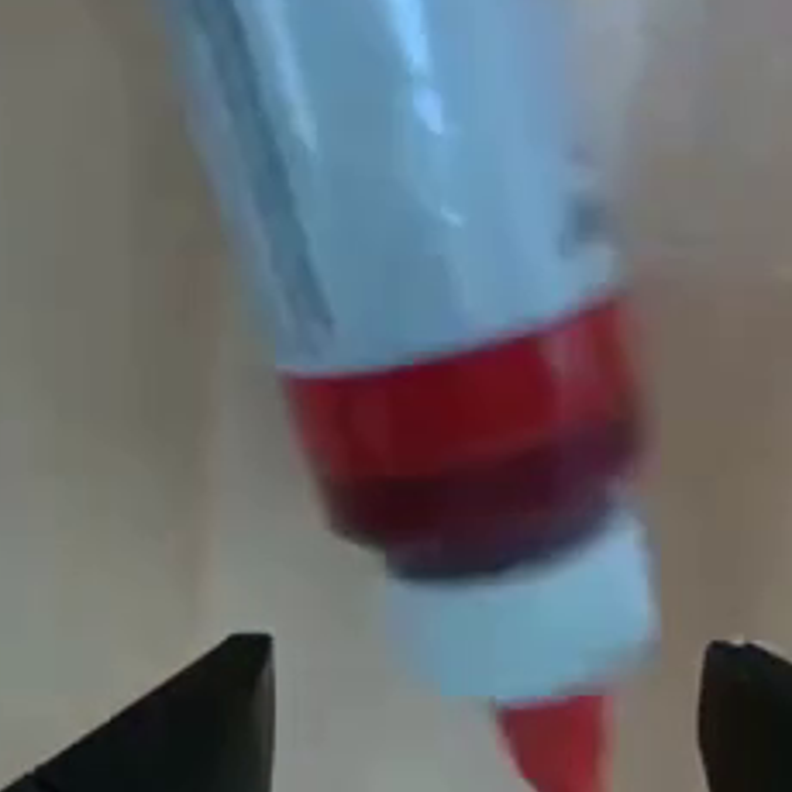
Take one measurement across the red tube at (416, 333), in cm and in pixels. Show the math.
Physical span ≈ 3.2 cm
Edges: (282, 374), (618, 273)
Apparent span = √((618 − 282)² + (374 − 273)²) = 351 px
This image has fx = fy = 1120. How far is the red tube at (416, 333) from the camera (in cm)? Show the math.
Depth = focal length × physical span ÷ apparent span = 1120 × 3.2 ÷ 351 = 10.2 cm
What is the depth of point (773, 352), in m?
0.134
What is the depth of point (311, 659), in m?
0.140
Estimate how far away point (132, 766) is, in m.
0.076
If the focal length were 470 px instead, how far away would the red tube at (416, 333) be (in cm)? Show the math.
Depth = focal length × physical span ÷ apparent span = 470 × 3.2 ÷ 351 = 4.3 cm
